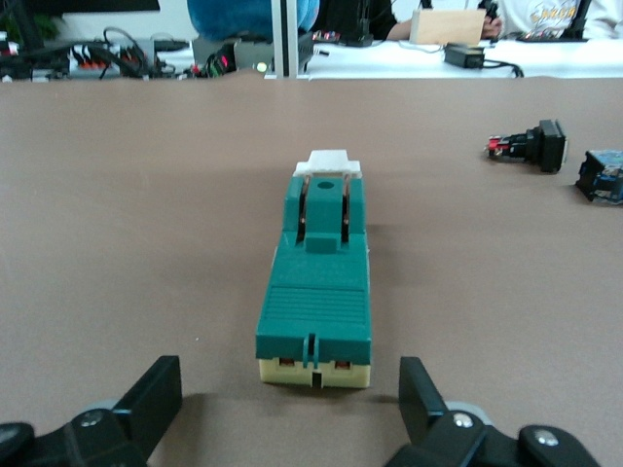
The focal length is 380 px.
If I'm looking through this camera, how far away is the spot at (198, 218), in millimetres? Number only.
270
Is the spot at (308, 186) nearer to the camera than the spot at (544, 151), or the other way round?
spot at (308, 186)
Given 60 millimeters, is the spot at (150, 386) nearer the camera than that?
No.
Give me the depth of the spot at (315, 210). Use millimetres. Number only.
188
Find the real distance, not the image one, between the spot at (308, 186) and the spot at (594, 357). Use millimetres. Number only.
156
